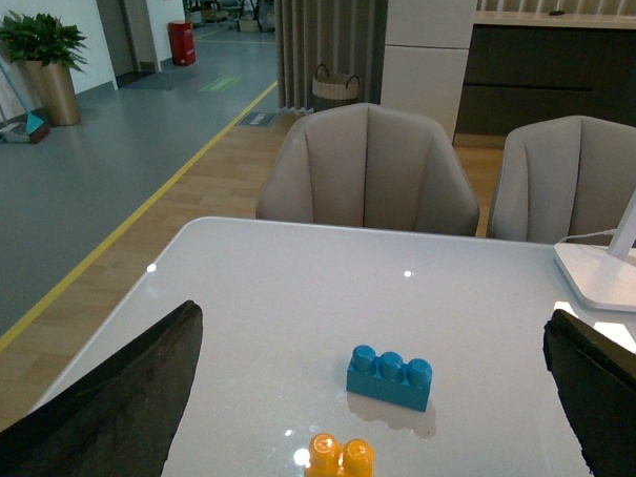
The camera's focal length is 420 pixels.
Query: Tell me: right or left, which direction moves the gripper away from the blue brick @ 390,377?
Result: left
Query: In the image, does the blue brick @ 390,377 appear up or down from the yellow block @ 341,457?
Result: up
